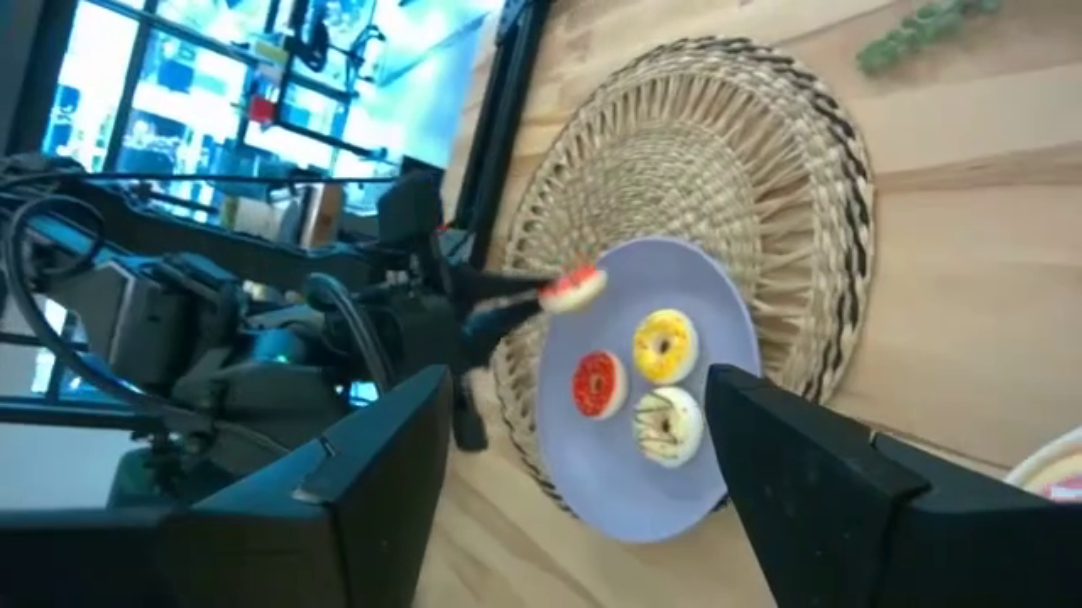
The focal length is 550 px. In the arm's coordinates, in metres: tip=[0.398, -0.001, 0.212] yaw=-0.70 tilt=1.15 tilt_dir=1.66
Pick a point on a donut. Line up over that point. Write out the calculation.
Donut: at (666, 338)
Spot straight below the gripper: (1022, 442)
Gap right in the picture ≈ -0.160 m
Gap up in the picture ≈ 0.076 m
Picture right, in the arm's axes = (cos(yaw), sin(yaw)) = (cos(-0.70), sin(-0.70)) = (0.765, -0.644)
Picture up, in the arm's axes = (-sin(yaw), cos(yaw)) = (0.644, 0.765)
Move = gap right × picture right + gap up × picture up = -0.160 × (0.765, -0.644) + 0.076 × (0.644, 0.765) = (-0.073, 0.161) m
New position = tip + move = (0.398, -0.001) + (-0.073, 0.161) = (0.325, 0.160) m
Distance to move = √((-0.073)² + 0.161²) = 0.177 m
Lined up to begin with (within 0.02 m)? 0.177 ≥ 0.02, so no
